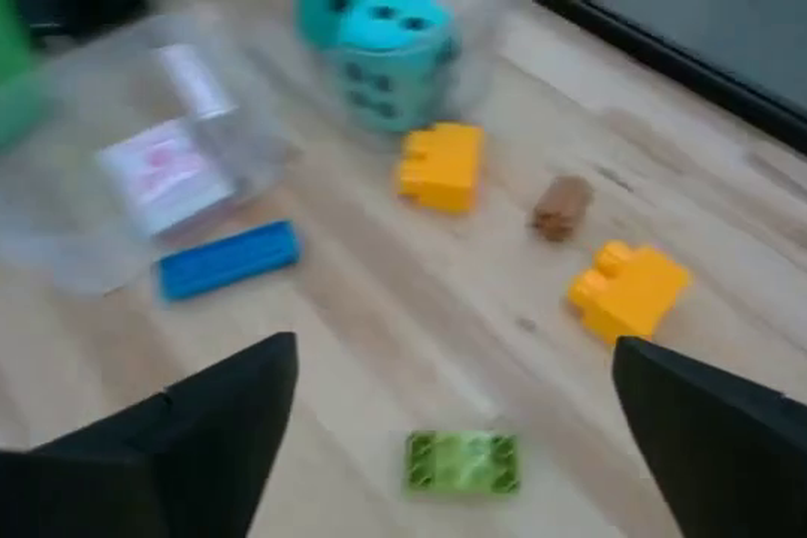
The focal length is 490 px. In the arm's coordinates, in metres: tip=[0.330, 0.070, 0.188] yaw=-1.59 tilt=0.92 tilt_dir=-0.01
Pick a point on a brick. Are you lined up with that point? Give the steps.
Brick: at (461, 459)
Where the gripper would land if lowered vertically: (436, 480)
Gap right in the image ≈ 0.014 m
Gap up in the image ≈ 0.011 m
Image right, in the arm's axes = (cos(yaw), sin(yaw)) = (cos(-1.59), sin(-1.59)) = (-0.019, -1.000)
Image up, in the arm's axes = (-sin(yaw), cos(yaw)) = (1.000, -0.019)
Move = gap right · image right + gap up · image up = 0.014 · (-0.019, -1.000) + 0.011 · (1.000, -0.019) = (0.011, -0.014) m
Goal = tip + move = (0.330, 0.070) + (0.011, -0.014) = (0.341, 0.056) m
Distance to move = √(0.011² + (-0.014)²) = 0.018 m
Lined up (within 0.02 m)? 0.018 < 0.02, so yes
